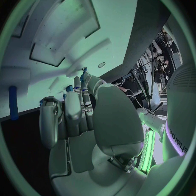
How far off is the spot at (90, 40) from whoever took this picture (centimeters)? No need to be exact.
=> around 7 cm
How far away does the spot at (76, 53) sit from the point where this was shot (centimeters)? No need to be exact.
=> around 8 cm
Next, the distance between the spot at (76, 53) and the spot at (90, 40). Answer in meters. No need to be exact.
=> around 0.03 m
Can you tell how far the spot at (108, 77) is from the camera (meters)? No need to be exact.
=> around 0.36 m
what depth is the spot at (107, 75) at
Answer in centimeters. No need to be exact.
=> around 31 cm
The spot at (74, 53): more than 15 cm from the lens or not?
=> no
